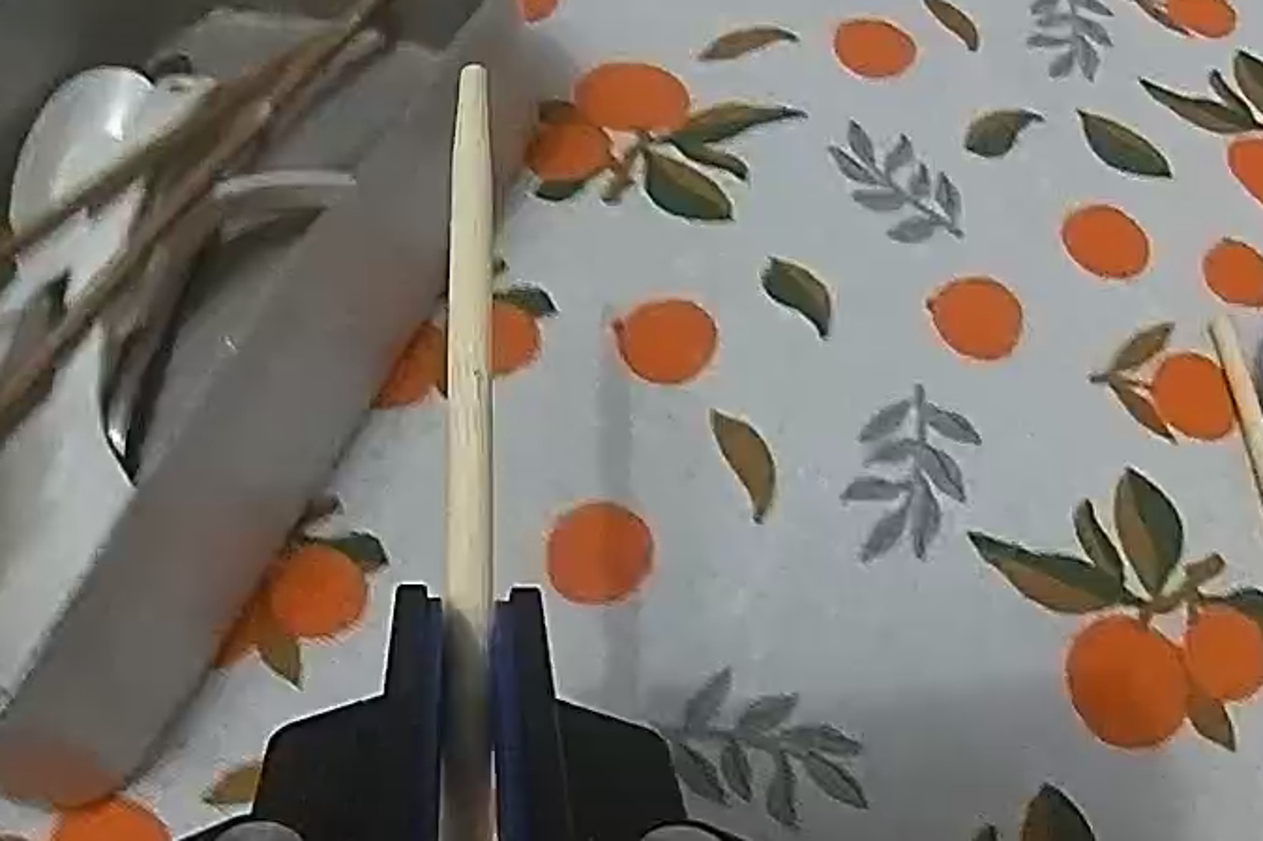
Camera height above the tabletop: 21cm
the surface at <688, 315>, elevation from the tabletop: 0cm
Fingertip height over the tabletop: 8cm
